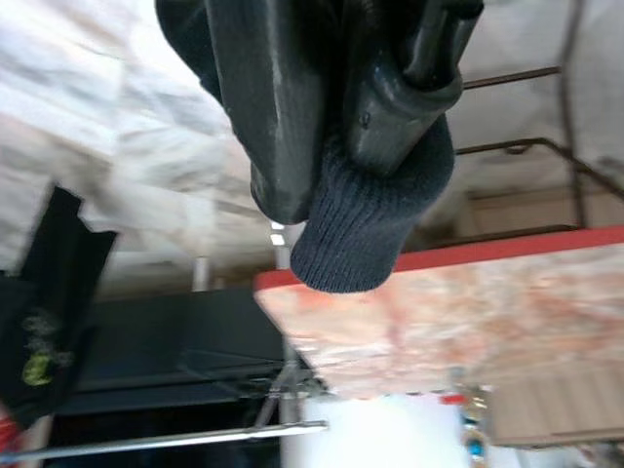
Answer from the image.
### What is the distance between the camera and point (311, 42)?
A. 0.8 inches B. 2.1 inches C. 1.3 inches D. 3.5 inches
D

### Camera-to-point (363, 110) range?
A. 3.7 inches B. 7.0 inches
A

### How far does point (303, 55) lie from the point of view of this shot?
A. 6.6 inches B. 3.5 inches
B

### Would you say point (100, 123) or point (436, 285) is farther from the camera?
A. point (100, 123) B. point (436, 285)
A

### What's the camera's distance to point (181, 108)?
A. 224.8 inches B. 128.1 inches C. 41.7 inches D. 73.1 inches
C

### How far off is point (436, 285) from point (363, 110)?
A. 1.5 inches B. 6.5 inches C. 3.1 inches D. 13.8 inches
D

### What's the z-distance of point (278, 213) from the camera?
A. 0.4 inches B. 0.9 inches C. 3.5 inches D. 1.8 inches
C

